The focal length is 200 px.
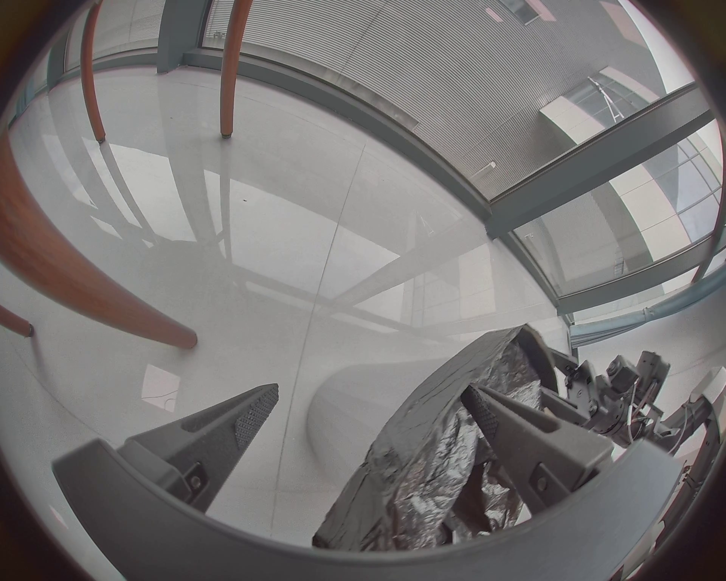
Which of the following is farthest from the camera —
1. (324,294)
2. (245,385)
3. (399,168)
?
(399,168)

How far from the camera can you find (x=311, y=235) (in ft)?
1.11

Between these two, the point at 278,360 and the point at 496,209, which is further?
the point at 496,209

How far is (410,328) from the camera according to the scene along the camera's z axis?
420 mm

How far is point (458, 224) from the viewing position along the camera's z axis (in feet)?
2.23

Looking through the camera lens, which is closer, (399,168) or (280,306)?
(280,306)

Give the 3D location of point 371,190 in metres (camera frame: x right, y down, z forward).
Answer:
(0.019, -0.258, 0.468)

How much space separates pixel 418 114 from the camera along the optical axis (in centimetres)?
54.5

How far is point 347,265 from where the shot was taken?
0.37m

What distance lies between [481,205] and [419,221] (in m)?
0.46

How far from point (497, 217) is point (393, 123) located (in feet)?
1.96

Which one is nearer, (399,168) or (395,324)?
(395,324)

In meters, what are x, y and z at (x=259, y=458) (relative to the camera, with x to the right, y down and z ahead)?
(-0.152, 0.246, 0.208)

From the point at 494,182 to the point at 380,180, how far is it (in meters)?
0.62

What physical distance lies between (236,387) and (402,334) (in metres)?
0.32

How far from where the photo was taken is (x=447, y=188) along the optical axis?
0.72 metres

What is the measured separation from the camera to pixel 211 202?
0.26 m

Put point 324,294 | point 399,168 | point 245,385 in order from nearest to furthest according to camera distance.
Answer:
point 245,385, point 324,294, point 399,168

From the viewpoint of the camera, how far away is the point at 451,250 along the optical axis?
0.59m

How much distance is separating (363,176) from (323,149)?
0.407ft

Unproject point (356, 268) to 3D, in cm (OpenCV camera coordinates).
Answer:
(-1.5, -4.3, 37.6)

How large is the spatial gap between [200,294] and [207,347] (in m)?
0.08

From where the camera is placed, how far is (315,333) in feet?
0.97
